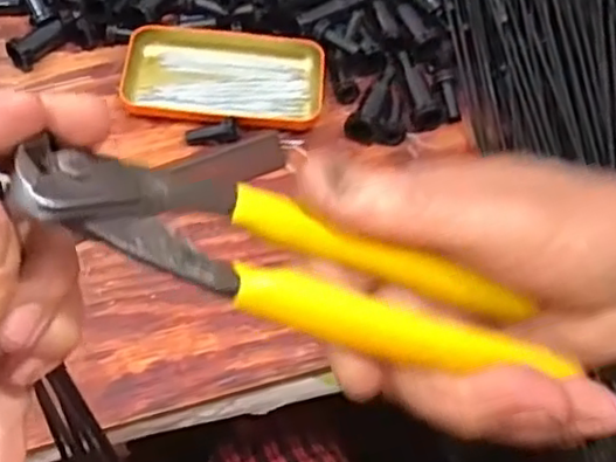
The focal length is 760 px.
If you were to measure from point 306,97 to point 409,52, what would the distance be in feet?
0.302

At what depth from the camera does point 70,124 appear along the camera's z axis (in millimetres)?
183

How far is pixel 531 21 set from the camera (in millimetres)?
600

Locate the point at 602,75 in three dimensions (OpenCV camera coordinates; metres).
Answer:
(0.202, -0.110, 0.573)

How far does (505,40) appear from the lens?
0.595 m

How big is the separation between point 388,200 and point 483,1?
444 millimetres

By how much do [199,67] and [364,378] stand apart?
424mm

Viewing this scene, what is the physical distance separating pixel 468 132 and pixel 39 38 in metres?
0.325

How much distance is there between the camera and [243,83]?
1.867 ft

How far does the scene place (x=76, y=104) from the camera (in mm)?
184

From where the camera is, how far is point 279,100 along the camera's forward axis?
22.28 inches

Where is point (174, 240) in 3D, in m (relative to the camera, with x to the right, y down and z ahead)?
(-0.034, 0.002, 0.189)

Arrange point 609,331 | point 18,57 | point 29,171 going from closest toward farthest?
point 29,171 → point 609,331 → point 18,57

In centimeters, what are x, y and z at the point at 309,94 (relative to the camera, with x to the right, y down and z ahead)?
(-0.1, -10.0, 56.4)

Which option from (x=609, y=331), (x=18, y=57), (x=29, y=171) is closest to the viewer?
(x=29, y=171)

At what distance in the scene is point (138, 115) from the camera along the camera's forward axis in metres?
0.550

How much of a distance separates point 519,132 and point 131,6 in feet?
0.978

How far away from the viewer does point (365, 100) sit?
56.4cm

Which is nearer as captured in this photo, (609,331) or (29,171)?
(29,171)

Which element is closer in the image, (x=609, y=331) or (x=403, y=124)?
(x=609, y=331)

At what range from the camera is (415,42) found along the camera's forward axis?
59.7 centimetres
